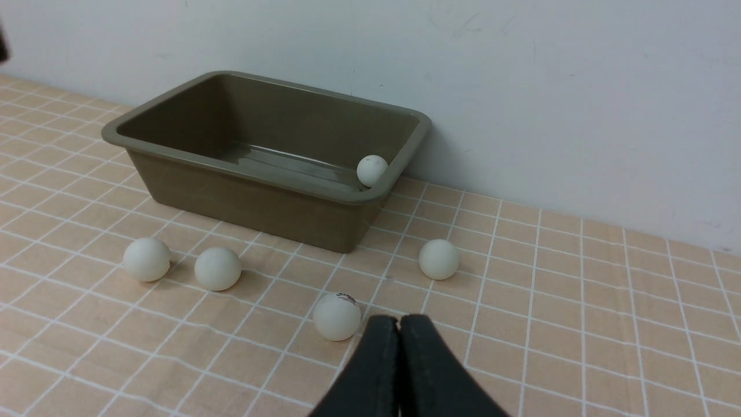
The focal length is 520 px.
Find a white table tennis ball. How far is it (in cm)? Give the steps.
Pixel: (336, 310)
Opposite edges: (326, 294), (347, 338)
Span in pixels = √((347 - 326)² + (338 - 294)²) = 49 px
True span ≈ 3.9 cm
Depth = focal length × true span / span in pixels = 520 × 3.9 / 49 = 41.4 cm
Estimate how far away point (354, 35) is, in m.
0.622
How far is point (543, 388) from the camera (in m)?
0.427
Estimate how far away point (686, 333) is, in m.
0.493
